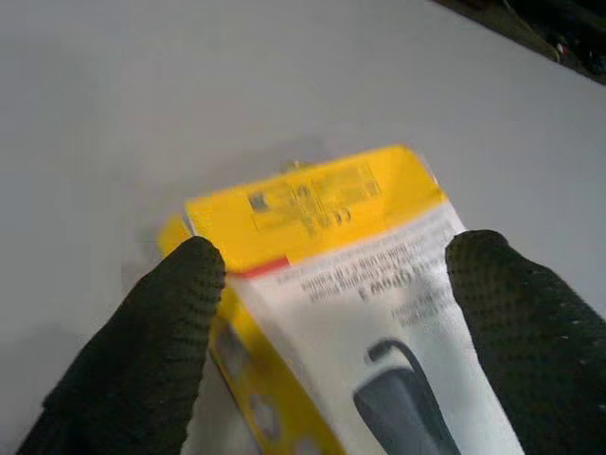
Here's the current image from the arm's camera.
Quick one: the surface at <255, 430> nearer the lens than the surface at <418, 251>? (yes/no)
yes
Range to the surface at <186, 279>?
Around 0.077 m.
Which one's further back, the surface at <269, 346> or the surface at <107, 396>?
It's the surface at <269, 346>.
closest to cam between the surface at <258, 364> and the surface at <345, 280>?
The surface at <258, 364> sits closer.
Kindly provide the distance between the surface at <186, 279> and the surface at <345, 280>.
Roughly 0.080 m.
